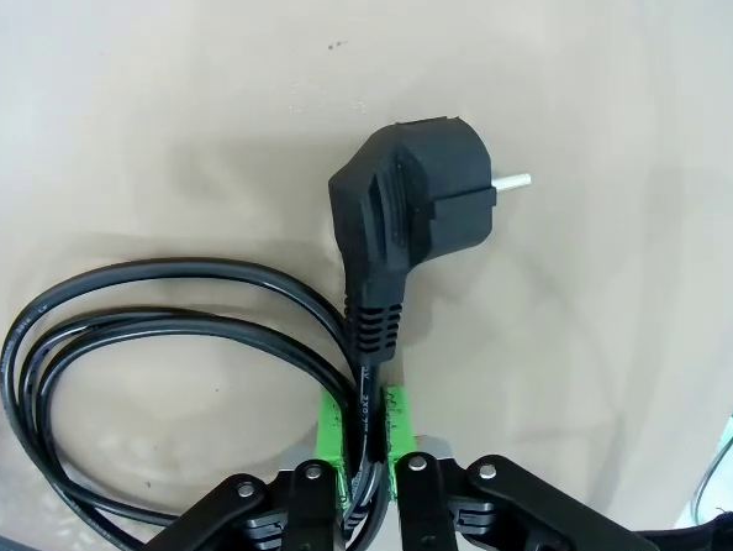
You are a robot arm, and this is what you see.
What's the camera's distance to the point at (358, 57)?
A) 19 centimetres B) 8 centimetres C) 5 centimetres D) 12 centimetres
Answer:
D) 12 centimetres
Depth reading at the point at (232, 447)?
A) 10 centimetres B) 28 centimetres C) 49 centimetres D) 17 centimetres
Answer:
D) 17 centimetres
Camera-to-point at (720, 252) range?
A) 26 centimetres B) 16 centimetres C) 9 centimetres
Answer:
B) 16 centimetres
What's the depth to the point at (427, 320)?
A) 15 centimetres B) 10 centimetres
Answer:
A) 15 centimetres
Along the viewing direction, how far away is the point at (211, 538)?
A) 8 centimetres B) 4 centimetres
Answer:
A) 8 centimetres
